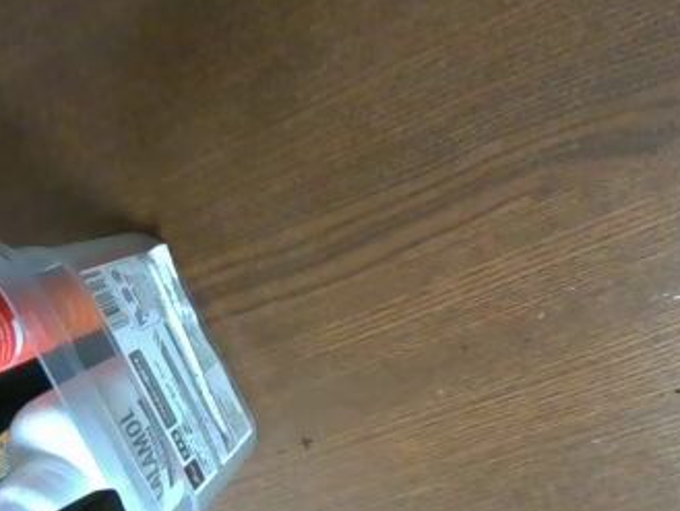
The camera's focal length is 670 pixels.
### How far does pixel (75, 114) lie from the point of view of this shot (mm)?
Approximately 317 millimetres.

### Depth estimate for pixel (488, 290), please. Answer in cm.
Pixel (488, 290) sits about 27.6 centimetres away.

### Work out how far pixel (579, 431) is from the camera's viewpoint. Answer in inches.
The camera is 10.8 inches from pixel (579, 431).

